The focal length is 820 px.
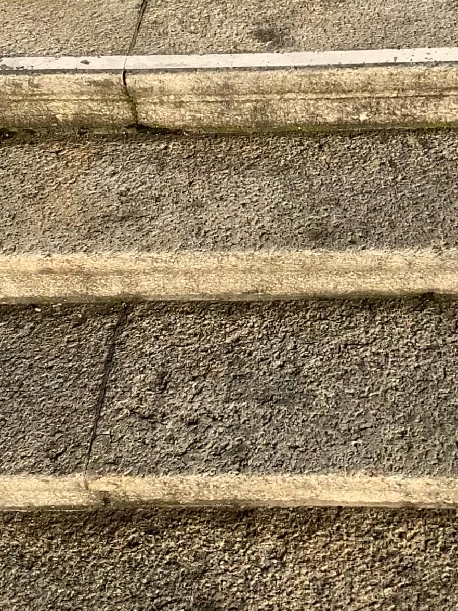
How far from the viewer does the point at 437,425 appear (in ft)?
3.81

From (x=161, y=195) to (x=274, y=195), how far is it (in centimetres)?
19

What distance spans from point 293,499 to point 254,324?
291 millimetres

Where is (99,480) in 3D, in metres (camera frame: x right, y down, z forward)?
(-0.18, 0.24, 1.15)

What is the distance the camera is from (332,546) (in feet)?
3.90

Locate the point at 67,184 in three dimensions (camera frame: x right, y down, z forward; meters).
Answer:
(-0.28, -0.21, 1.43)

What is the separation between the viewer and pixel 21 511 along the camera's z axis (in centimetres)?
127

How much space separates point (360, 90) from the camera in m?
1.42

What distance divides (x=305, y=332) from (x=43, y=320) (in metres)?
0.43

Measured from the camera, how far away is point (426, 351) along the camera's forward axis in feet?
4.15

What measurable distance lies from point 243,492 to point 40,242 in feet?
1.65

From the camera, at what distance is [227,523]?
1.23 m

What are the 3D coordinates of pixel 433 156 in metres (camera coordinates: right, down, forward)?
(0.36, -0.26, 1.42)

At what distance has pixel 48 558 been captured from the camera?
3.99ft

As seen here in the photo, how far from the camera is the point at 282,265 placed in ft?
4.16

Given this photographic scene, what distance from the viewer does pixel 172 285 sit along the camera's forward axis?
4.30 feet
